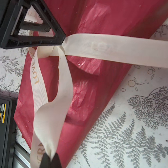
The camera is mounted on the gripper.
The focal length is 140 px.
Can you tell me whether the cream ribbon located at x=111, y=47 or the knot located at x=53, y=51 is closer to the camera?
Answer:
cream ribbon
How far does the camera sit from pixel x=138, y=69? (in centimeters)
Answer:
21
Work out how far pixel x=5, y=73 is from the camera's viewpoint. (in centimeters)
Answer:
29
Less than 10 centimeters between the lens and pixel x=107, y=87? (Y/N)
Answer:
N
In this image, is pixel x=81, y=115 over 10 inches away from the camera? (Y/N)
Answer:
N
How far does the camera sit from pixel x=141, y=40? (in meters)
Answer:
0.15
